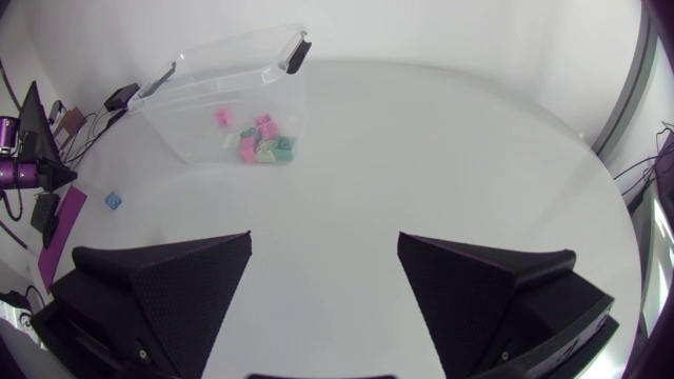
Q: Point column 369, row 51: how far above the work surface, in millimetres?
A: 28
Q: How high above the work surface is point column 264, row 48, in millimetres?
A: 145
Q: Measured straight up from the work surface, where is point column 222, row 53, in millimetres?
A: 152
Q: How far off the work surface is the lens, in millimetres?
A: 278
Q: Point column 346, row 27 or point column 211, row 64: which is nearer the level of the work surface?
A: point column 346, row 27
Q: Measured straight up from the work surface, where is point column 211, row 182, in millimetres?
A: 0
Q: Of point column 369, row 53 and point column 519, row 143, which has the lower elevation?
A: point column 519, row 143
